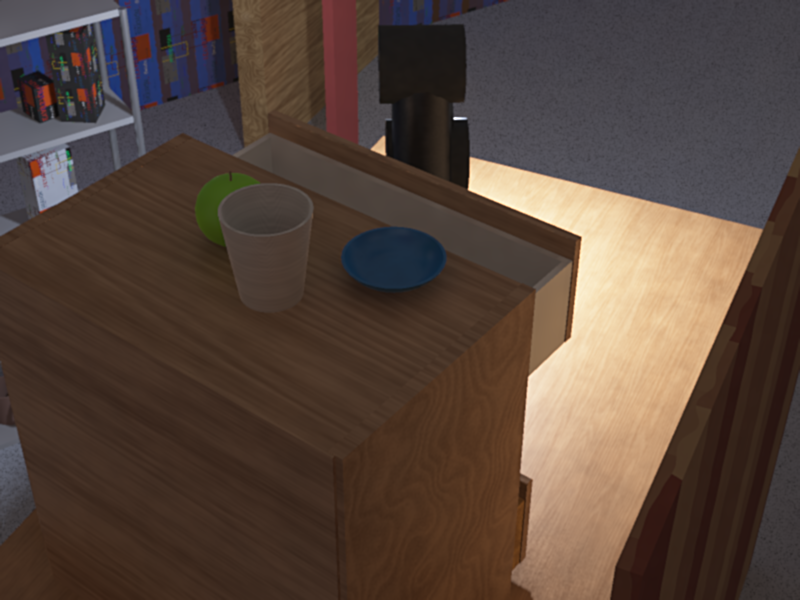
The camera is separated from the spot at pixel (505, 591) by 153 centimeters.
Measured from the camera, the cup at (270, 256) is 118 centimeters away.
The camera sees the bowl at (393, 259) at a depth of 130 centimeters.
